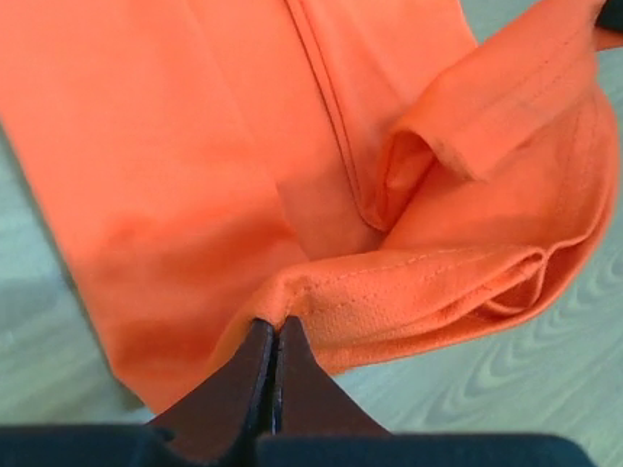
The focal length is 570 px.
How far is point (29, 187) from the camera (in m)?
0.198
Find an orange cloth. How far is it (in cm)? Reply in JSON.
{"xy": [261, 121], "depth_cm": 24.2}
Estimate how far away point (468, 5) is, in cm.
32.2
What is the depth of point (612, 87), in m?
0.385
